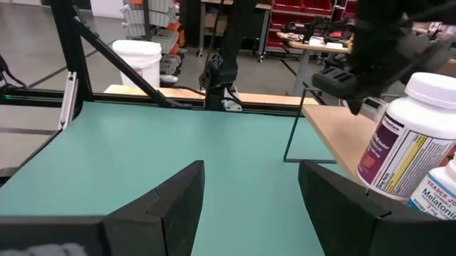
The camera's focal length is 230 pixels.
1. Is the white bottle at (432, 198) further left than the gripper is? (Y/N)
N
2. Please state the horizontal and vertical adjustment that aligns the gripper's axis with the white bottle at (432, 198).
17.1 cm to the right; 7.3 cm down
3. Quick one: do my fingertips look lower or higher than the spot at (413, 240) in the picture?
higher
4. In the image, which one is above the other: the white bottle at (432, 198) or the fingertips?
the fingertips
